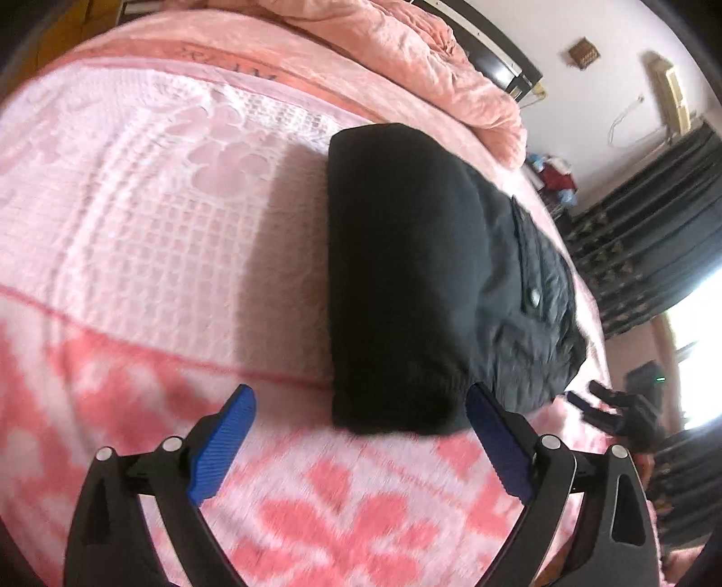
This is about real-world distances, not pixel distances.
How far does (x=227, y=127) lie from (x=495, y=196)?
265mm

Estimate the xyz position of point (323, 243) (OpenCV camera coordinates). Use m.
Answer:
(-0.029, -0.051, 0.211)

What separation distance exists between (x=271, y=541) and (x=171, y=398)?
0.313 feet

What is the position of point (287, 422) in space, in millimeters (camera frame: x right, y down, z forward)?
(-42, 65, 146)

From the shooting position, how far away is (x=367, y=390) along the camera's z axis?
13.4 cm

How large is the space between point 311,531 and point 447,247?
188 millimetres

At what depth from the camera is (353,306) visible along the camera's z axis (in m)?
0.15

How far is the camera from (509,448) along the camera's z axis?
7.3 cm

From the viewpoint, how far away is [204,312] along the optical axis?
0.469ft

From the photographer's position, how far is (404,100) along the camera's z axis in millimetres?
536

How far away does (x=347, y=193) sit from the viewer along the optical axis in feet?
0.61

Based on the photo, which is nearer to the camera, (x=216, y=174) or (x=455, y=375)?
(x=455, y=375)

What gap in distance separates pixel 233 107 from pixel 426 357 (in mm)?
314

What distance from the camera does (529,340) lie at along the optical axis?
0.18m

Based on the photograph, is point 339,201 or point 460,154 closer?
point 339,201

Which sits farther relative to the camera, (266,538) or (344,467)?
(344,467)

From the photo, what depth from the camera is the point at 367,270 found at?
155mm
